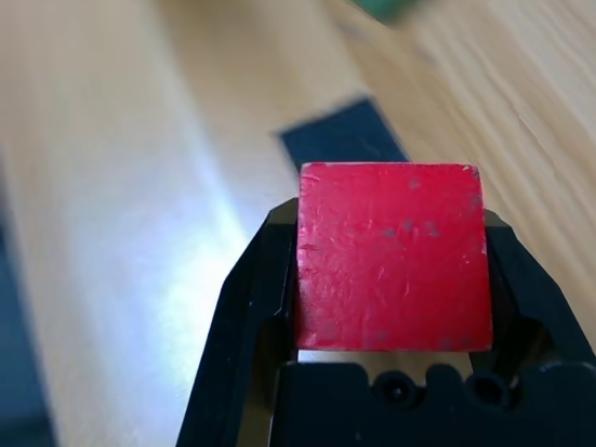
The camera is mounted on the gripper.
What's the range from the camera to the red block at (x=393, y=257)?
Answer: 9.7 centimetres
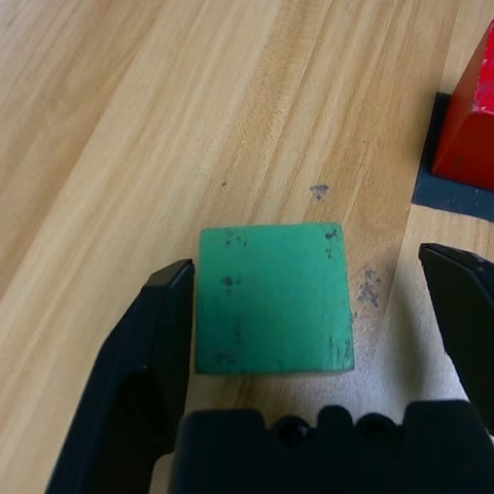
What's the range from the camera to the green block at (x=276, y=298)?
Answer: 11.3 centimetres
